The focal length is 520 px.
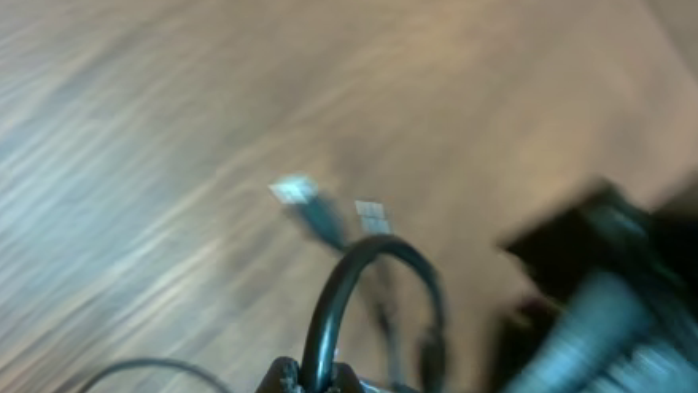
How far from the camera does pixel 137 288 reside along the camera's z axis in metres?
0.33

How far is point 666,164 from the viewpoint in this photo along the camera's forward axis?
0.66 metres

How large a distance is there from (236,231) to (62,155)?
126 millimetres

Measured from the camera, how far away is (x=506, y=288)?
19.32 inches

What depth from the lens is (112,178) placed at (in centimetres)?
33.9

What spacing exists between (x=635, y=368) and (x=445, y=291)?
0.28m

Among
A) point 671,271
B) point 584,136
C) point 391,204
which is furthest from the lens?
point 584,136

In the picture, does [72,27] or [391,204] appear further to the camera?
[391,204]

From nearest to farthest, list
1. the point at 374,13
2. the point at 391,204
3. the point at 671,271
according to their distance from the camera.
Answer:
the point at 671,271 < the point at 391,204 < the point at 374,13

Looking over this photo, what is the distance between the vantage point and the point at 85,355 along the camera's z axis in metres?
0.31

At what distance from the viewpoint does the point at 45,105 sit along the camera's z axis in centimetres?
32.8

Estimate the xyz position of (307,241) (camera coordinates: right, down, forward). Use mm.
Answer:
(-33, 35, 402)

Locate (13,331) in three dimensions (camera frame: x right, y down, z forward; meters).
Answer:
(-0.200, 0.081, 0.294)

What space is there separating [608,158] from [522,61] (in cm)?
15.4

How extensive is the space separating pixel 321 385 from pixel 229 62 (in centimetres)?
35.4

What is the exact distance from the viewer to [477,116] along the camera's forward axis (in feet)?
1.70

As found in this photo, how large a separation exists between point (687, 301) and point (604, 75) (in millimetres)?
521

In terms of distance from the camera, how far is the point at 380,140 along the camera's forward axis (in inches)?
17.94

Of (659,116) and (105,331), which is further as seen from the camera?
(659,116)

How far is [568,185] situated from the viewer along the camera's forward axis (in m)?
0.56

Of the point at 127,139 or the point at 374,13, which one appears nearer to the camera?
the point at 127,139

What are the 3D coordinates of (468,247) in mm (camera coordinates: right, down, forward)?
(108, 47, 478)

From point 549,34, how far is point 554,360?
1.689ft
